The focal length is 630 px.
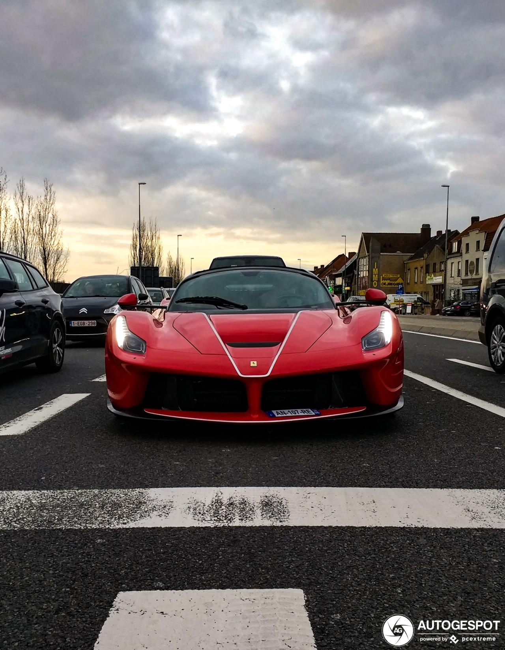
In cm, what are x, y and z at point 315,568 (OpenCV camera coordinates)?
(22, 84, 219)

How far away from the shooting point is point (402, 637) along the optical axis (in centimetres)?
175

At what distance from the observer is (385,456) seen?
3.78 meters

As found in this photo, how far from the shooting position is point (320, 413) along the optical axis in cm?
402

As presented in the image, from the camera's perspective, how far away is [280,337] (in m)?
4.27

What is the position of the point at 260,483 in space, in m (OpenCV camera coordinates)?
(0.04, 0.81, 3.25)

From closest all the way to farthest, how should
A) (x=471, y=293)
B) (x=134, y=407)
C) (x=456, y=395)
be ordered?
(x=134, y=407), (x=456, y=395), (x=471, y=293)

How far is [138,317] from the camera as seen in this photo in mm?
4672

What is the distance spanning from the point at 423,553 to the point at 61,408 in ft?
13.1

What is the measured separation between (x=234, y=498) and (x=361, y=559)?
878 mm

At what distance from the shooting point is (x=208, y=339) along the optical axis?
4.25 metres

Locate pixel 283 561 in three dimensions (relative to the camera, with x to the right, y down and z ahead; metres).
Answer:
(0.11, 0.84, 2.25)

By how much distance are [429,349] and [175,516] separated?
33.5 feet

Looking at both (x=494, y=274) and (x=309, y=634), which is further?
(x=494, y=274)

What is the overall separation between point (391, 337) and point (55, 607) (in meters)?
3.04

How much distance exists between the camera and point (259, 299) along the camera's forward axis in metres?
5.30

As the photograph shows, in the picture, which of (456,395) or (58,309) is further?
(58,309)

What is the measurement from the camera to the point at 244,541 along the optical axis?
8.05ft

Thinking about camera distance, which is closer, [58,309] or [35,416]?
[35,416]

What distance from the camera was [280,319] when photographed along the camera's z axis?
452 centimetres

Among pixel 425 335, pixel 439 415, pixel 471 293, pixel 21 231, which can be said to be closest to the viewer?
pixel 439 415

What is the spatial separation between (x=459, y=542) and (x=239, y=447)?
1820 millimetres

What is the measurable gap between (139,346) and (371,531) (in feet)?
7.46
